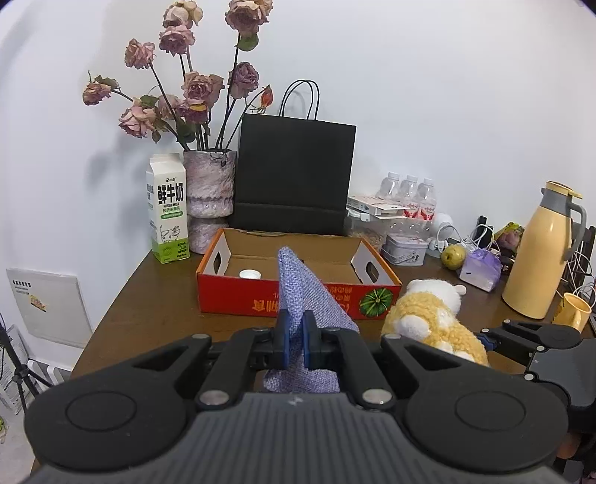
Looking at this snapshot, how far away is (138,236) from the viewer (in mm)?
699

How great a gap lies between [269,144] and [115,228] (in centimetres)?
50.5

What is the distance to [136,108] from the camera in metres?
0.39

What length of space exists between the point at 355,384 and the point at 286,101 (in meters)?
0.69

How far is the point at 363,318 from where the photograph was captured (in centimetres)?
44.9

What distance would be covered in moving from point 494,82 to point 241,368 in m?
1.09

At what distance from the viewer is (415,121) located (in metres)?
0.68

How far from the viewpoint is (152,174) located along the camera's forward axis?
49.1 centimetres

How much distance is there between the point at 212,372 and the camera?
0.07 meters

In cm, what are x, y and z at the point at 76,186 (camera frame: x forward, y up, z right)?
(60.9, 18.0, -64.1)

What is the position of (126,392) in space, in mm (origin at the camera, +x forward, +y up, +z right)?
(53, -36, -42)

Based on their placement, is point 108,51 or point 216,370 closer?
point 216,370

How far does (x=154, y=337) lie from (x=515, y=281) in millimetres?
739

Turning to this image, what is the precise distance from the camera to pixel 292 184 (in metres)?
0.60

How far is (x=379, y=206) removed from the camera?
620mm

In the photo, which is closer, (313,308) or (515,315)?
(313,308)

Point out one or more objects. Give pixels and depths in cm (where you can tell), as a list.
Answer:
- mug (574,311)
- purple woven cloth (309,294): 16.7 cm
- wooden table (149,298): 43.7 cm
- red cardboard box (238,298): 41.4 cm
- yellow thermos (540,253)

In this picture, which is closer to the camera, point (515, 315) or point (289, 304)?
point (289, 304)
